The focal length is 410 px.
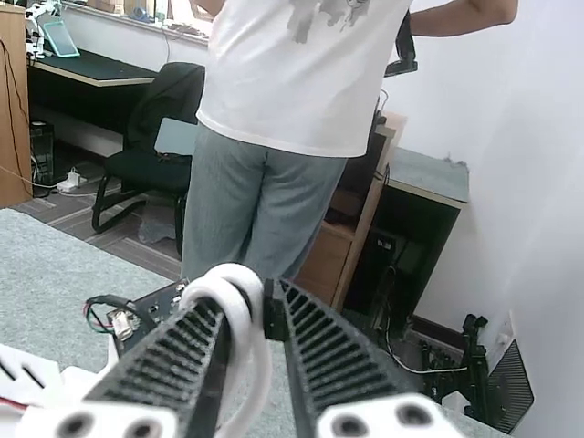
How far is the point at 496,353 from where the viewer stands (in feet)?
4.234

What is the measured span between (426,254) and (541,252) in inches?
13.39

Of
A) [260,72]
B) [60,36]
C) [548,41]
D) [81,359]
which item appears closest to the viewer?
[81,359]

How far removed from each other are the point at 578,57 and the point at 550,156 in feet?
0.992

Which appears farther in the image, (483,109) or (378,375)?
(483,109)

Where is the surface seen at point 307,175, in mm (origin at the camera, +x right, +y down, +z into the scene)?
(43, -80, 832)

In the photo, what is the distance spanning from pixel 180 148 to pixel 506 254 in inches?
51.09

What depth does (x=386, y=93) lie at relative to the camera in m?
1.542

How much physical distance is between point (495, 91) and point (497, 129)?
124 mm

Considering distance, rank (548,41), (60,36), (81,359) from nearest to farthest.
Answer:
(81,359) → (548,41) → (60,36)

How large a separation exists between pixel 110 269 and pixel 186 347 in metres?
0.610

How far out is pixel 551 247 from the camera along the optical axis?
1232mm

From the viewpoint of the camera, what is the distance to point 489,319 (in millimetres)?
1476

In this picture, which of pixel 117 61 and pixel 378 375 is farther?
pixel 117 61

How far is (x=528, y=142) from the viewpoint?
1.352m

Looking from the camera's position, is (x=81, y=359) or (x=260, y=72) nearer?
(x=81, y=359)

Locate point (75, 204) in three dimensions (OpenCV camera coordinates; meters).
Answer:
(-1.011, -0.050, 1.990)

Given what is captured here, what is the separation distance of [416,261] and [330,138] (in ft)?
2.715

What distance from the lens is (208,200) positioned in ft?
2.902

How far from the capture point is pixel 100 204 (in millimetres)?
1815

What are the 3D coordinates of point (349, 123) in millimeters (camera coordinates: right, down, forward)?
(121, -178, 805)

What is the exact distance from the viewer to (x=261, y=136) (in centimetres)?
79.1

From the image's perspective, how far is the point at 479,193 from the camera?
4.811 ft
